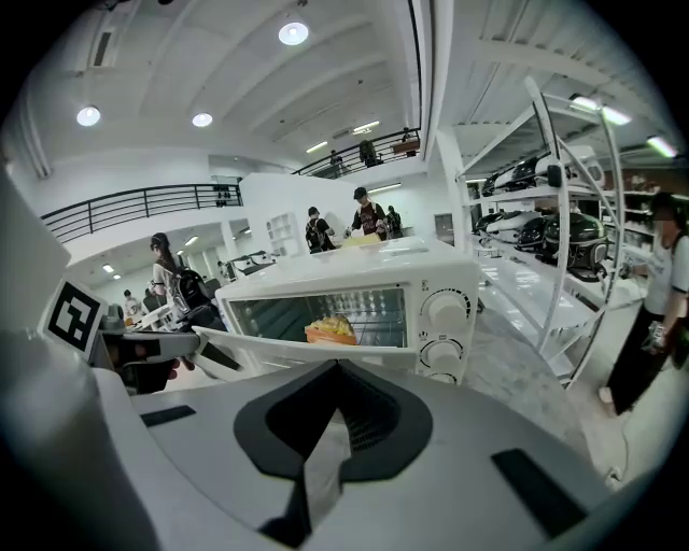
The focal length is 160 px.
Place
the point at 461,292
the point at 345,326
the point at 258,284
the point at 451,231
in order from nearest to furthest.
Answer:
the point at 461,292, the point at 258,284, the point at 345,326, the point at 451,231

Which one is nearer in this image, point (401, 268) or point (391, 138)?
point (401, 268)

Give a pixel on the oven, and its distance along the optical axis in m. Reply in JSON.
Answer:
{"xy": [366, 274], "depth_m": 0.170}

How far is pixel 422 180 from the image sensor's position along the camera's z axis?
4239 mm

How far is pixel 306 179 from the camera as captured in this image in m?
3.74

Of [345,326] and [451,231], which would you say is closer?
[345,326]

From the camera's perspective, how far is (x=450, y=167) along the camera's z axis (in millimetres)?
1947

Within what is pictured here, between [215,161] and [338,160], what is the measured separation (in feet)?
13.18

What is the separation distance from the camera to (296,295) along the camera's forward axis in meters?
0.21

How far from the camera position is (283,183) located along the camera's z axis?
3.85 m

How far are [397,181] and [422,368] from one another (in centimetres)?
567.1

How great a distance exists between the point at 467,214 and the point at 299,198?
3695mm

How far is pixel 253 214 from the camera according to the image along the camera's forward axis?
4334 millimetres

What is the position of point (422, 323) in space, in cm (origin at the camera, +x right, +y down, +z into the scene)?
(9.1, 5.0, 16.5)

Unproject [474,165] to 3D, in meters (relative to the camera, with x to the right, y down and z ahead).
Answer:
(1.522, -1.295, 1.294)

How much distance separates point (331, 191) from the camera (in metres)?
3.74

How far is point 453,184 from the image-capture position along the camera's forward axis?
2.02 meters

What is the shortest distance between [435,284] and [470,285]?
0.122ft
